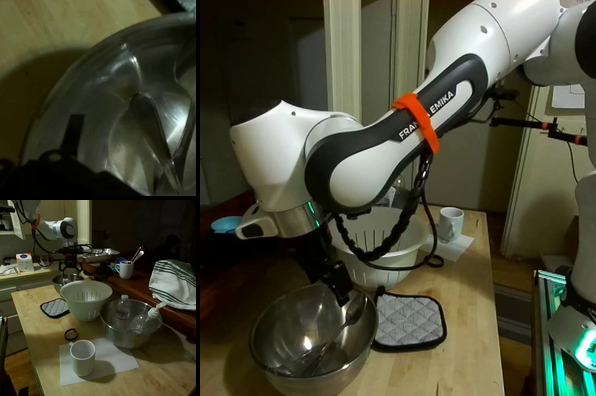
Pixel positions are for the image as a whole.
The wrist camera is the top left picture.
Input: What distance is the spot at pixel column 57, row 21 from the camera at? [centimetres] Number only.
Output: 30.2
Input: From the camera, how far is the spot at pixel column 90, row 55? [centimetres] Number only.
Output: 19.4
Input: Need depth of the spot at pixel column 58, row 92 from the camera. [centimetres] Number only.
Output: 19.6
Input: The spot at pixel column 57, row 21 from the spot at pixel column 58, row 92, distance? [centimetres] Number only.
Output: 12.7
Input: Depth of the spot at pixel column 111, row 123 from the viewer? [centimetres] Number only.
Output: 29.0
